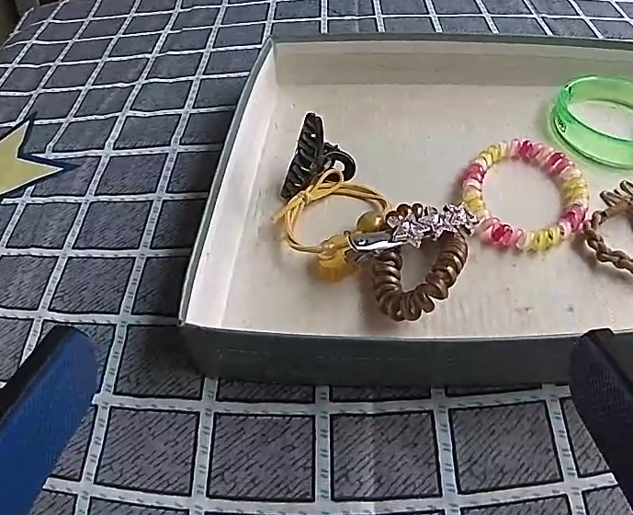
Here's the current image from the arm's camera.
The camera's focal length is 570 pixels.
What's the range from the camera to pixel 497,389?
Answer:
0.204 m.
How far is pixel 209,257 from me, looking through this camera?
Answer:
0.227 m.
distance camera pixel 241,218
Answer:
0.268 m.
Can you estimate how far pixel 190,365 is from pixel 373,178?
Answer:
0.129 m.
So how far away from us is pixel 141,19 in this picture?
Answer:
0.441 m.
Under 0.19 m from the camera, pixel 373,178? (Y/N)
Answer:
N.
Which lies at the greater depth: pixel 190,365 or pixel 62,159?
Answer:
Pixel 62,159.
